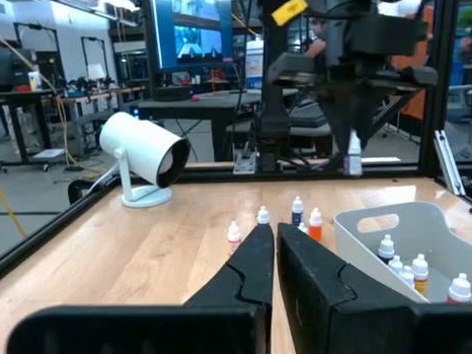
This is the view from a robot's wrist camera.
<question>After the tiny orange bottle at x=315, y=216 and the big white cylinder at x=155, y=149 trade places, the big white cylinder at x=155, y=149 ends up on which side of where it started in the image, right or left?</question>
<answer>right</answer>
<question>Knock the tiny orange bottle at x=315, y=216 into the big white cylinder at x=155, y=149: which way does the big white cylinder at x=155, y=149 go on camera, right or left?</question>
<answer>left</answer>
